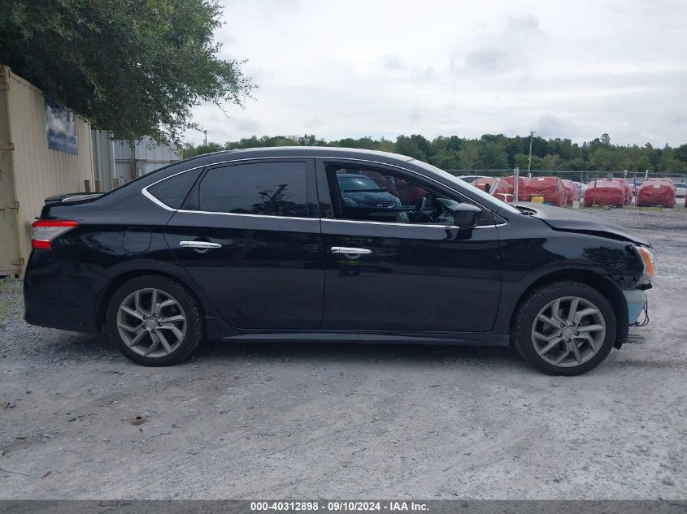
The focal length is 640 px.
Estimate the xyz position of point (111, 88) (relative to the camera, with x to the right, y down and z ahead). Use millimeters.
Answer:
(-3907, -2851, 10805)

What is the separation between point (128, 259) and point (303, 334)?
1512 millimetres

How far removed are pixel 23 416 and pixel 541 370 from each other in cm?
378

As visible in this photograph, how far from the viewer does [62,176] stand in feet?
35.9

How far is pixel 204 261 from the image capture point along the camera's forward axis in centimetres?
509

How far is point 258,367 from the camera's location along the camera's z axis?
5.25 meters

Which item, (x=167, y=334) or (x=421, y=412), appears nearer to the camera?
(x=421, y=412)

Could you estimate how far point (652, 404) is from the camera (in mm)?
4469

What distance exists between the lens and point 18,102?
8828 millimetres

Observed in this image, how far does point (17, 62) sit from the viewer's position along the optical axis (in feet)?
33.3

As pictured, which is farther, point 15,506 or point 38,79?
point 38,79

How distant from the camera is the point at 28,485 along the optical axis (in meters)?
3.38

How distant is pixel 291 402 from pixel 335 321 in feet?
2.71

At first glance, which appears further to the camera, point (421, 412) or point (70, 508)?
point (421, 412)

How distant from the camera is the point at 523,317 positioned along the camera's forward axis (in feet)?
16.4

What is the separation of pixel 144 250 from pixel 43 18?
4.92 m

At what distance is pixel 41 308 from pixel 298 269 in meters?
2.16

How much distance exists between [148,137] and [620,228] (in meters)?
12.1

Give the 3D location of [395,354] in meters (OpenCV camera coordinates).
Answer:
(0.45, 0.85, 5.57)

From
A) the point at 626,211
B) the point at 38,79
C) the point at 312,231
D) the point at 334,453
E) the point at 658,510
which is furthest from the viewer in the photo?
the point at 626,211

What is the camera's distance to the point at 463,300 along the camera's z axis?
5008 mm

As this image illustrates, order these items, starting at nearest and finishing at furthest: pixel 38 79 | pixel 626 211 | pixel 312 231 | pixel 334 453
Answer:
pixel 334 453 < pixel 312 231 < pixel 38 79 < pixel 626 211

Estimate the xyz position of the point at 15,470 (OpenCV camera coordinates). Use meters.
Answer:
(-1.81, 1.18, 3.54)
